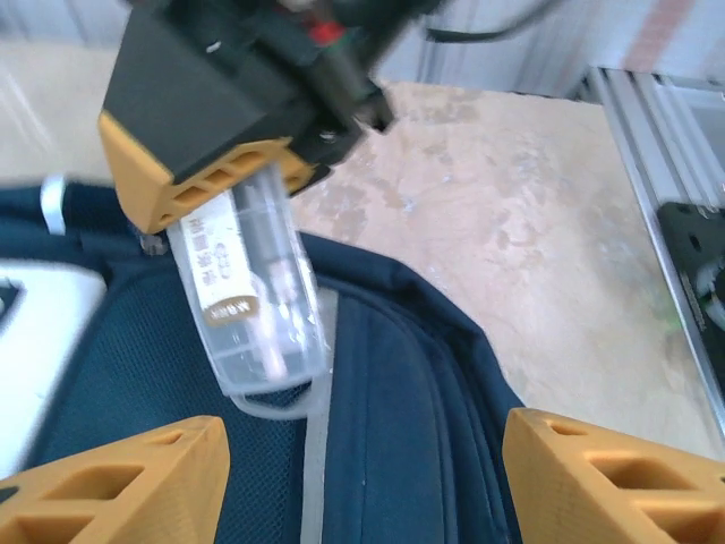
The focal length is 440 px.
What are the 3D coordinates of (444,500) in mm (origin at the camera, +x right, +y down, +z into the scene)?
(34, 90, 170)

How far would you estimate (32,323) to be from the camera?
0.194 meters

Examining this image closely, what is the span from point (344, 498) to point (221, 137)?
134 millimetres

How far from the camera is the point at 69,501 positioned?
61 millimetres

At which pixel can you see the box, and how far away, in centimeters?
(255, 295), 15.2 centimeters

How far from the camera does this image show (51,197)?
263 mm

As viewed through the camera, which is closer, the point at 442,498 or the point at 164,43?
the point at 164,43

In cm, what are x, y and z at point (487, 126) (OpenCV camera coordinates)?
(12.4, -13.6, 42.0)

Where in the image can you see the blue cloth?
(397, 387)

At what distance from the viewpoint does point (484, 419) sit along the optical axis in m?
0.197

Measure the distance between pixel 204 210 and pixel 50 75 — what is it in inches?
15.99

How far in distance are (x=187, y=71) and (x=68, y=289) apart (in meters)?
0.132

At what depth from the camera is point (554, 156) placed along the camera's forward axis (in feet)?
1.310

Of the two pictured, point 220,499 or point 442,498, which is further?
point 442,498

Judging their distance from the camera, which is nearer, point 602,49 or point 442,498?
point 442,498

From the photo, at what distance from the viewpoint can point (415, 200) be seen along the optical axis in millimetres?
358

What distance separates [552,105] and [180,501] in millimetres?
483

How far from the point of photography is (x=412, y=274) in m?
0.237

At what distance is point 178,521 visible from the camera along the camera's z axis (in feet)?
0.235
